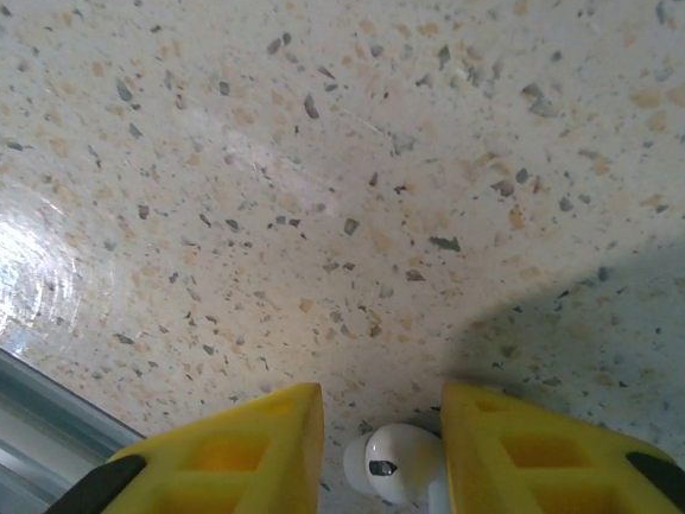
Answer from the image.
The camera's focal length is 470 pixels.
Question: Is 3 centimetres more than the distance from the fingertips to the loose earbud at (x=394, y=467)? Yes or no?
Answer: Yes.

